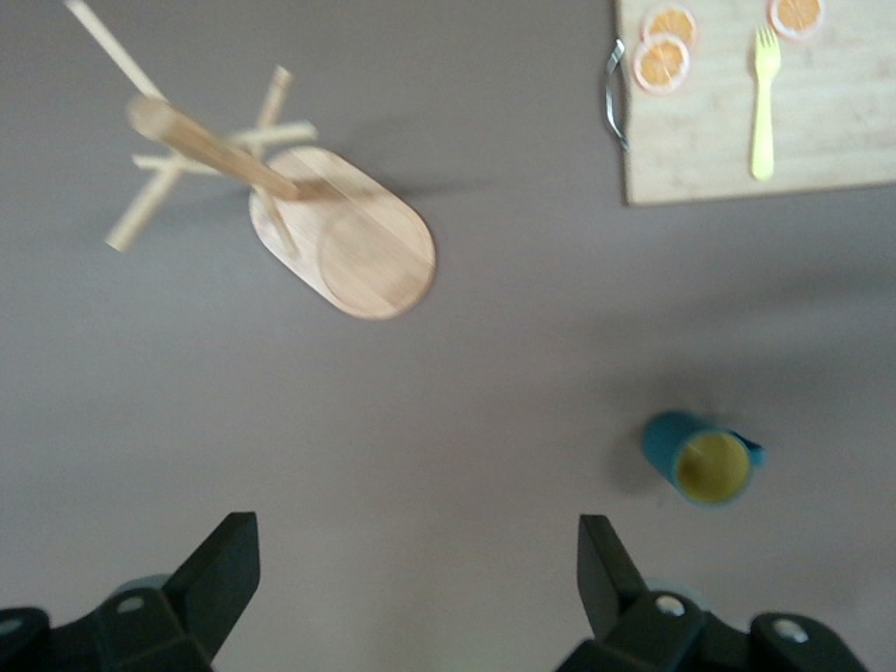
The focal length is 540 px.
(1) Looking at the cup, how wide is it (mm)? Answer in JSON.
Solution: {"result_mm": 81}
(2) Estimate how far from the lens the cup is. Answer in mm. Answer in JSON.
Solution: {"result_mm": 608}
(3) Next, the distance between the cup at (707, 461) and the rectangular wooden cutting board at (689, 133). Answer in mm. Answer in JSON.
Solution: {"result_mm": 363}
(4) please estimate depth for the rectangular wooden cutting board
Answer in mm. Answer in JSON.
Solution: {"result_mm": 589}
